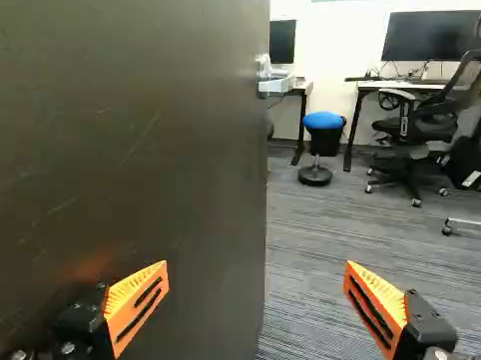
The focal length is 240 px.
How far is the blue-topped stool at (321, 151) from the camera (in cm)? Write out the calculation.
Real span ≈ 60.8 cm
Edge pixels: (319, 186), (324, 112)
Apparent span = √((324 - 319)² + (186 - 112)²) = 74 px
Distance = focal length × real span / apparent span = 240 × 60.8 / 74 = 197.2 cm
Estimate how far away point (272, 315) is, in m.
1.127
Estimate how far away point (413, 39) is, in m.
1.935
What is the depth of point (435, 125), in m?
1.674
